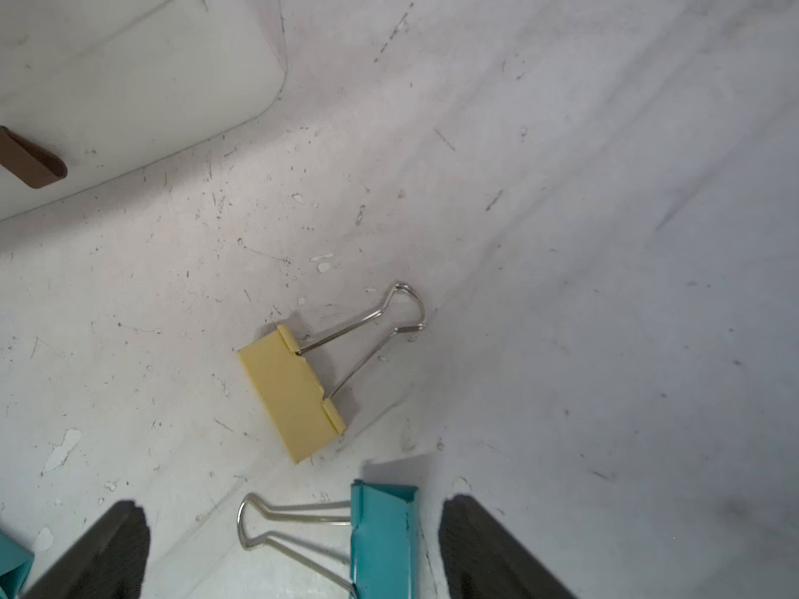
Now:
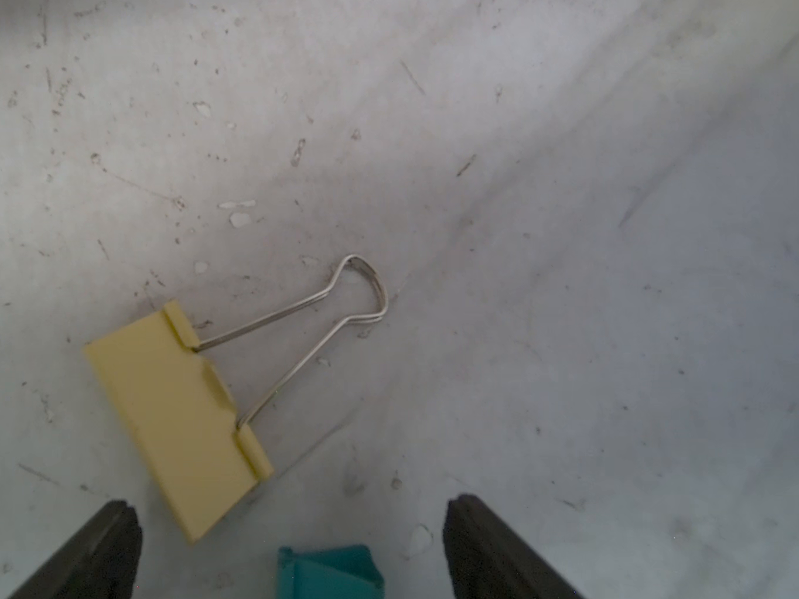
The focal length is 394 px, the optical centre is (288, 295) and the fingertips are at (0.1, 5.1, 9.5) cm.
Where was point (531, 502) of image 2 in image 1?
[560, 470]
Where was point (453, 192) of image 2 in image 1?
[482, 223]
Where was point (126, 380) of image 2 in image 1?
[259, 372]
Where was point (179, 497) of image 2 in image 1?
[291, 440]
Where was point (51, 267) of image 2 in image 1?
[222, 308]
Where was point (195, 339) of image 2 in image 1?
[297, 347]
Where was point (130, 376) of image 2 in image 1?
[262, 370]
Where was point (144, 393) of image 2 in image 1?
[269, 379]
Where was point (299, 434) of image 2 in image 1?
[369, 408]
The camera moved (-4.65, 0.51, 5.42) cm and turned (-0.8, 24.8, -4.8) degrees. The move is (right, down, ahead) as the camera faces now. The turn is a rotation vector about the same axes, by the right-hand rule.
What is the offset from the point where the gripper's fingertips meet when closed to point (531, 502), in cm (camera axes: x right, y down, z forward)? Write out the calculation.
Same point in image 1: (560, 470)
Lens distortion: small
Corrected for the turn = (560, 470) rotated by (0.8, -24.8, 4.8) degrees = (344, 448)
Parallax in x = 344 − 531 = -187 px
Pixels from centre = 344 − 288 = 56 px
Depth = (focal length × move right − pixels from centre × move ahead) / parallax = (394 × (-4.65) − 56 × 5.42) / (-187) = (-1832.1 − 303.52) / (-187) = -2135.62 / (-187) = 11.4 cm
Right of the camera ≈ 7.1 cm
Down from the camera ≈ 5.6 cm
Offset = (right, down, depth) − fingertips = (7.1, 5.6, 11.4) − (0.1, 5.1, 9.5) = (7.0, 0.5, 1.9) cm
Between the fingers? no
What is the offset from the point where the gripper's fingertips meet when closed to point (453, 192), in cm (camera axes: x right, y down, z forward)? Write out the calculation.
Same point in image 1: (482, 223)
Lens distortion: small
Corrected for the turn = (482, 223) rotated by (0.8, -24.8, 4.8) degrees = (303, 233)
Parallax in x = 303 − 453 = -150 px
Pixels from centre = 303 − 288 = 15 px
Depth = (focal length × move right − pixels from centre × move ahead) / parallax = (394 × (-4.65) − 15 × 5.42) / (-150) = (-1832.1 − 81.3) / (-150) = -1913.4 / (-150) = 12.8 cm
Right of the camera ≈ 5.3 cm
Down from the camera ≈ -3.1 cm
Offset = (right, down, depth) − fingertips = (5.3, -3.1, 12.8) − (0.1, 5.1, 9.5) = (5.2, -8.2, 3.3) cm
Between the fingers? no
